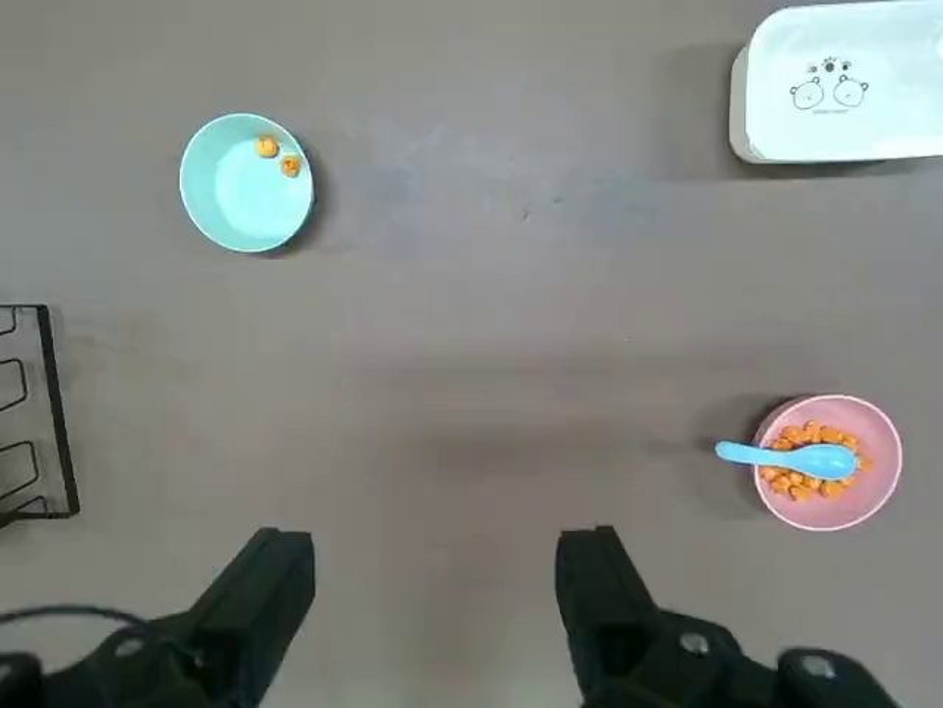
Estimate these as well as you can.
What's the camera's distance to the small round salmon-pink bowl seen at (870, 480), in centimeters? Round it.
around 55 cm
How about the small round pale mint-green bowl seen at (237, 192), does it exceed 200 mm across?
nope
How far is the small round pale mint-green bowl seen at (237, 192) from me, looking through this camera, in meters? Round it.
around 0.54 m
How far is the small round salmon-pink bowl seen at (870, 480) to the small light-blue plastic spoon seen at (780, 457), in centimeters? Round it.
around 10 cm
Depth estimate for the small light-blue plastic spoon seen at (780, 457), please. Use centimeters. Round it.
around 53 cm
